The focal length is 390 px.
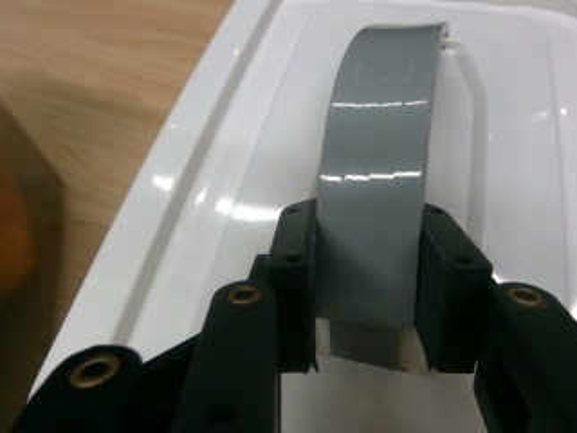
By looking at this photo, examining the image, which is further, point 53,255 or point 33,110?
point 33,110

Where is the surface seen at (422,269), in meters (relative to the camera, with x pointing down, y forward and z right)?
(0.012, 0.088, 0.031)

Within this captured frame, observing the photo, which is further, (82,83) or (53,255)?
(82,83)

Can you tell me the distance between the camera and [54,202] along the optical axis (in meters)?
0.264

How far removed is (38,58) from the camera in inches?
13.58

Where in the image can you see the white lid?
(570, 181)

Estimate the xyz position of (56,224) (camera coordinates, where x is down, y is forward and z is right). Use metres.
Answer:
(0.005, 0.255, -0.143)

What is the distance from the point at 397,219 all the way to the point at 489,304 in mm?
30

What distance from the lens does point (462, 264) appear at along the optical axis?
72 millimetres

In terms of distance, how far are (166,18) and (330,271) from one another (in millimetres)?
343

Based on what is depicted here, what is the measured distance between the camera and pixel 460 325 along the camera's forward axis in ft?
0.244

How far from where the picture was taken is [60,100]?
31.6cm

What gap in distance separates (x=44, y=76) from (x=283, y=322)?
13.70 inches

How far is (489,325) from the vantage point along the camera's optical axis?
69 mm

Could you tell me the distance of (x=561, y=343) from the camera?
5.5 centimetres

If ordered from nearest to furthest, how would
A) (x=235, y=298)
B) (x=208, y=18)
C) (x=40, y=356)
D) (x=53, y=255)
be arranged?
(x=235, y=298) → (x=40, y=356) → (x=53, y=255) → (x=208, y=18)

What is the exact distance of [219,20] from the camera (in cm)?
35.1

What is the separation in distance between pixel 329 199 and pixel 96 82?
0.293 meters
